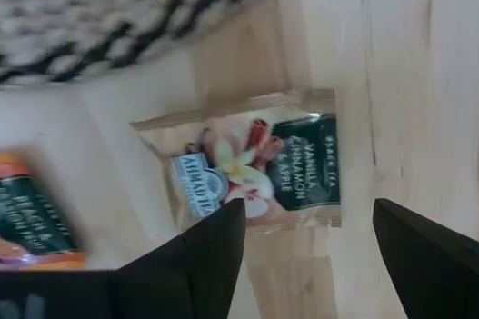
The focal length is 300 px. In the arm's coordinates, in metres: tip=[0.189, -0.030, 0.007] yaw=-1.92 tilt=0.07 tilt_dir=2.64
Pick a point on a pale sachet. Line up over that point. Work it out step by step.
Pale sachet: pixel (258, 164)
Going straight down, the gripper lands at: (307, 181)
Gap right in the picture ~ -0.021 m
Gap up in the picture ~ 0.007 m
Picture right, in the arm's axes = (cos(yaw), sin(yaw)) = (cos(-1.92), sin(-1.92)) = (-0.342, -0.940)
Picture up, in the arm's axes = (-sin(yaw), cos(yaw)) = (0.940, -0.342)
Move = gap right * picture right + gap up * picture up = -0.021 * (-0.342, -0.940) + 0.007 * (0.940, -0.342) = (0.014, 0.017) m
Goal = tip + move = (0.189, -0.030) + (0.014, 0.017) = (0.203, -0.013) m
Length of the move = sqrt(0.014**2 + 0.017**2) = 0.022 m
Already lined up (within 0.02 m)? 0.022 >= 0.02, so no
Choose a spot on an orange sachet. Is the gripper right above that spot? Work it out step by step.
Orange sachet: pixel (26, 223)
Going straight down, the gripper lands at: (307, 181)
Gap right in the picture ~ -0.127 m
Gap up in the picture ~ -0.021 m
Picture right, in the arm's axes = (cos(yaw), sin(yaw)) = (cos(-1.92), sin(-1.92)) = (-0.342, -0.940)
Picture up, in the arm's axes = (-sin(yaw), cos(yaw)) = (0.940, -0.342)
Move = gap right * picture right + gap up * picture up = -0.127 * (-0.342, -0.940) + (-0.021) * (0.940, -0.342) = (0.024, 0.127) m
Goal = tip + move = (0.189, -0.030) + (0.024, 0.127) = (0.213, 0.097) m
Length of the move = sqrt(0.024**2 + 0.127**2) = 0.129 m
Lined up (within 0.02 m)? 0.129 >= 0.02, so no
